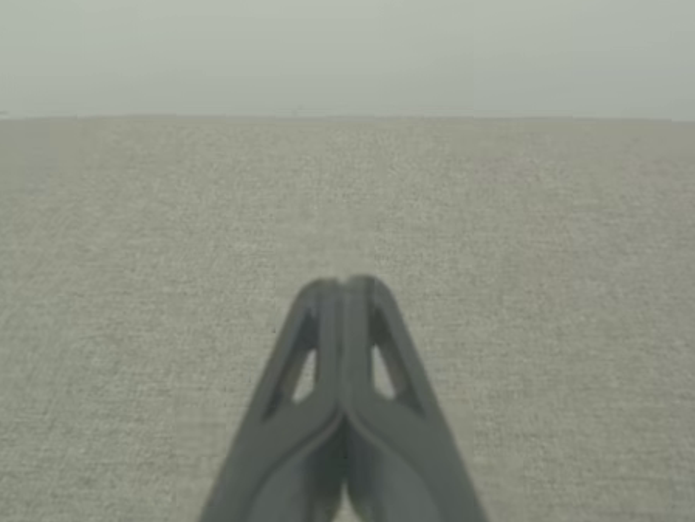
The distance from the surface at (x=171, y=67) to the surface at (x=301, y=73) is 117 mm.
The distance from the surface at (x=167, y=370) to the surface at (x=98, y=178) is 181 mm.
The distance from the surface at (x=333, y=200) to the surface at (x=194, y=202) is 72 mm.
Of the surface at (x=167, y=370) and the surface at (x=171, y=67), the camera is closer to the surface at (x=167, y=370).
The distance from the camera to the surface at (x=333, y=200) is 388 mm.
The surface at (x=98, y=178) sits 426 mm from the camera.
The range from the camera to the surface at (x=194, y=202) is 395 mm.
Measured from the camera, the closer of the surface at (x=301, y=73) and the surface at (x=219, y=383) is the surface at (x=219, y=383).
